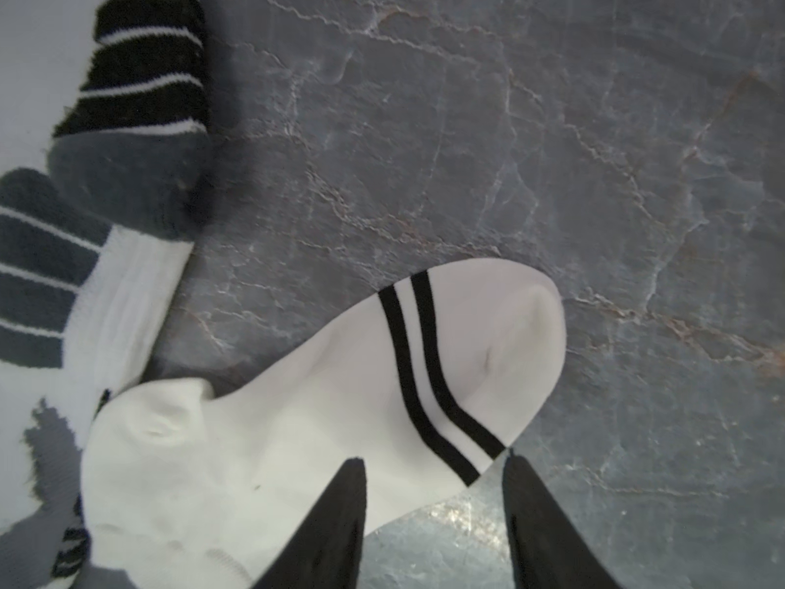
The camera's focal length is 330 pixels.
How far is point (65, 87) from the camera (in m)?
0.108
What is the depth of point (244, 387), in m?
0.121
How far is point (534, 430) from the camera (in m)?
0.129
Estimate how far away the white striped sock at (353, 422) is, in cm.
12.0
